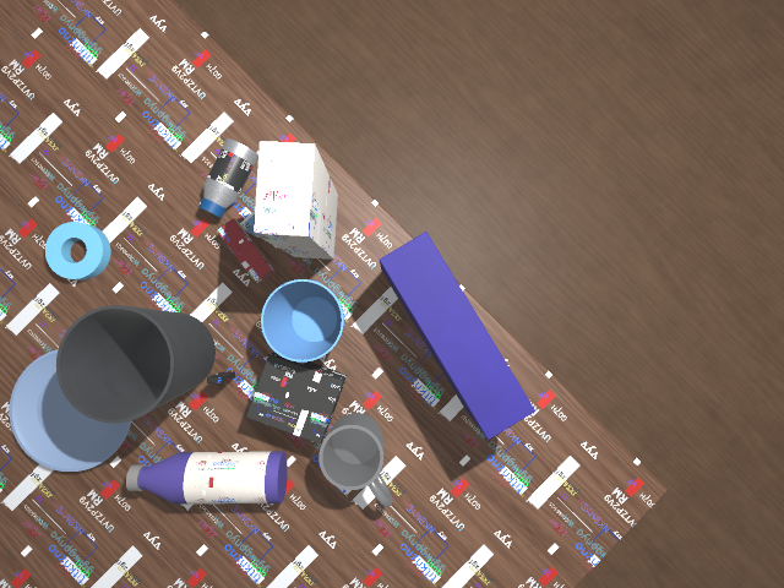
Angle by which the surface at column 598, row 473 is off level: 0 degrees
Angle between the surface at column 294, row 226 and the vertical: 90 degrees
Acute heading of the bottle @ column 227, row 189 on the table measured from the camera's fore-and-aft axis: 24 degrees
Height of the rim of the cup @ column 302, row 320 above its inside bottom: 9.1 centimetres
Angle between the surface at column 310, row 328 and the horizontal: 0 degrees
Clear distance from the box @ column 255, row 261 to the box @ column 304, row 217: 3.0 centimetres
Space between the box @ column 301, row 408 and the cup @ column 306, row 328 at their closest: 0.9 centimetres
